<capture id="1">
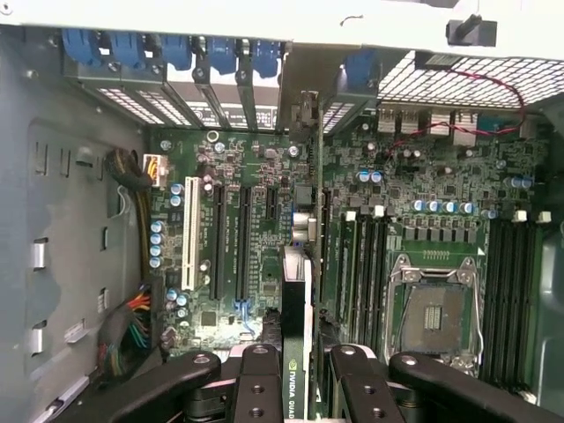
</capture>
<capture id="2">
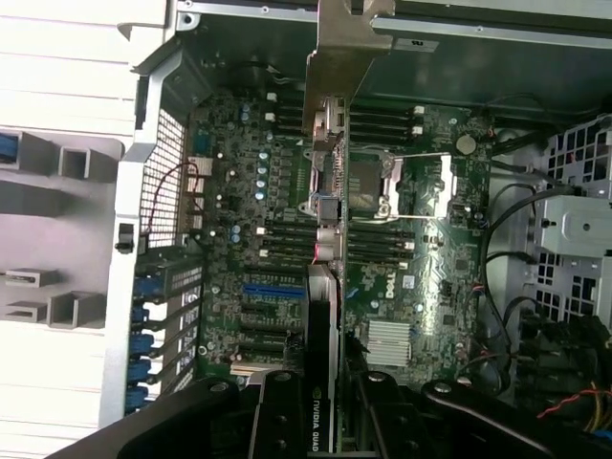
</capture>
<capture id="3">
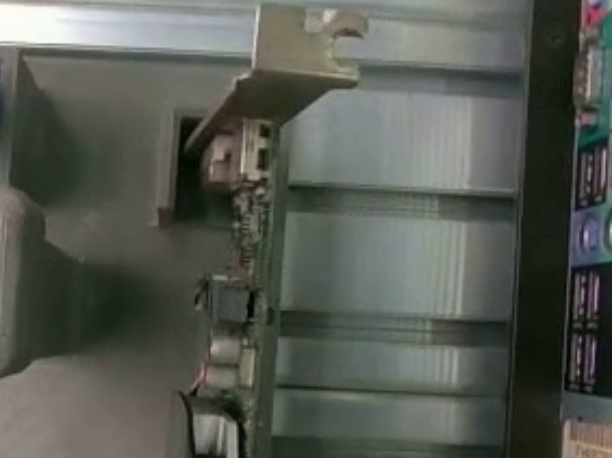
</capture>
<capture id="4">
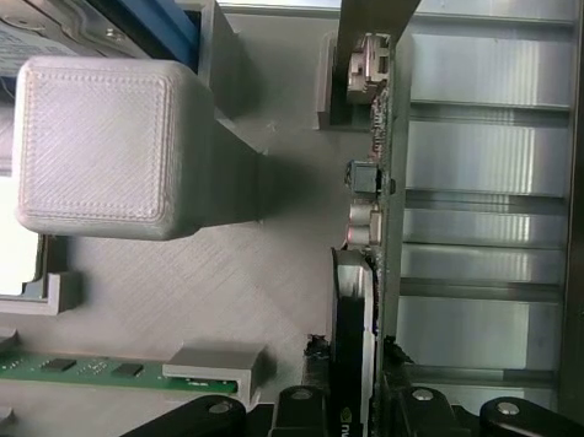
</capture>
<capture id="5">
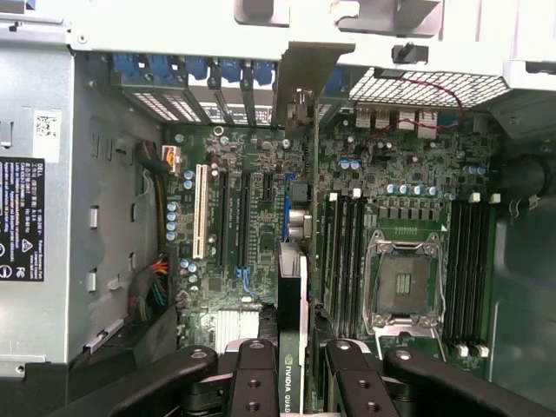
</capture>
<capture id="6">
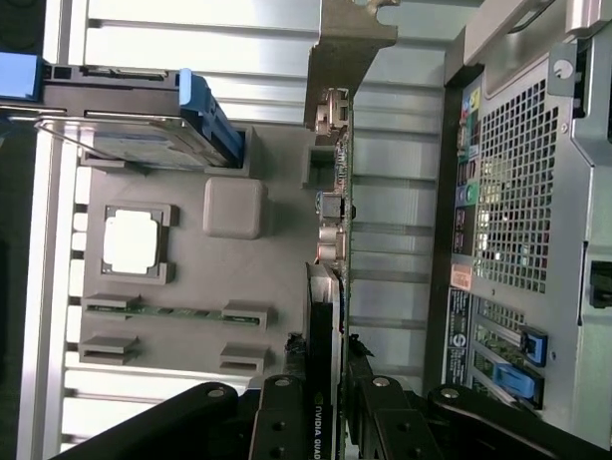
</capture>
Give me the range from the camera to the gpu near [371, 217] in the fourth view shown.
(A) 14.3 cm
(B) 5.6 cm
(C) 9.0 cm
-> A
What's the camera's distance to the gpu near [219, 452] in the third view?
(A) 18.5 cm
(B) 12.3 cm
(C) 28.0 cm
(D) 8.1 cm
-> A
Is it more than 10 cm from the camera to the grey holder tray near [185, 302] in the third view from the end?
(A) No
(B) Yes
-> B
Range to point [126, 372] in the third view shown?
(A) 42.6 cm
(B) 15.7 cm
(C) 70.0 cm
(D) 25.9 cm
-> D
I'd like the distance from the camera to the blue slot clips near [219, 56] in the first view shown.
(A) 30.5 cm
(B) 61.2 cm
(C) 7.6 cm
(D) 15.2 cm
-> D
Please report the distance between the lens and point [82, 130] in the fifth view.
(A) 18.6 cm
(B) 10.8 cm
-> A
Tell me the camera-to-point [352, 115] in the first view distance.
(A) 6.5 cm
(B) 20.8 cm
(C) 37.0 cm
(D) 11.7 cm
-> B
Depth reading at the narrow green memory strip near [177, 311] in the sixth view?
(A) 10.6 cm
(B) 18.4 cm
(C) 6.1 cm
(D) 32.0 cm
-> D
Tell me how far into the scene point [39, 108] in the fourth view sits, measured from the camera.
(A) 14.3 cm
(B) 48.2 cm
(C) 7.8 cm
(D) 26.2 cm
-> C
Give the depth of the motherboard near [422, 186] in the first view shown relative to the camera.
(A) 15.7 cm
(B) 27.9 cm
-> B
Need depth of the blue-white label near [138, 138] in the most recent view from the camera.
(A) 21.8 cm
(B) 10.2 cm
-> A
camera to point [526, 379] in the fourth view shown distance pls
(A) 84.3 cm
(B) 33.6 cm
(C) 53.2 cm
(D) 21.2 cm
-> D
